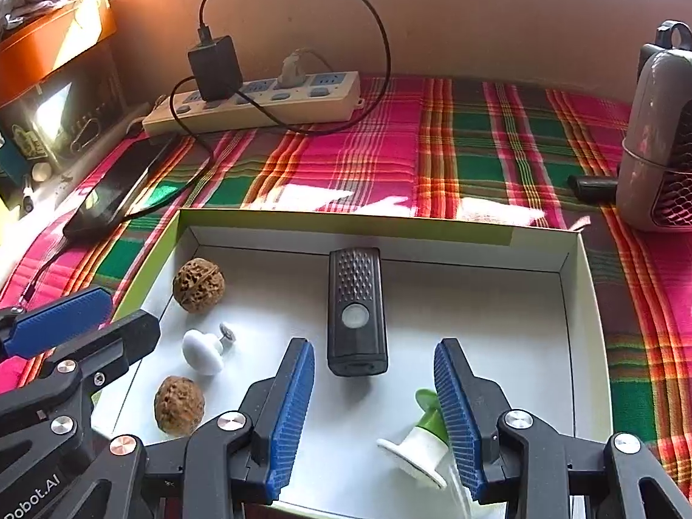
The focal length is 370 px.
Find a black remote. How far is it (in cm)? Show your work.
Pixel: (358, 326)
Opposite edges: (328, 314), (383, 309)
Size in pixels = sqrt((383 - 328)^2 + (314 - 309)^2) = 55 px
Physical size: about 2.6 cm
Distance = focal length * physical size / size in pixels = 370 * 2.6 / 55 = 17.5 cm
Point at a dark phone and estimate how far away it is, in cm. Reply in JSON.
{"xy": [107, 202], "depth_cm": 28.1}
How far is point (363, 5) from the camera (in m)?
0.361
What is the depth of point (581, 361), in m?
0.154
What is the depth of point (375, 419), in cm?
16.0
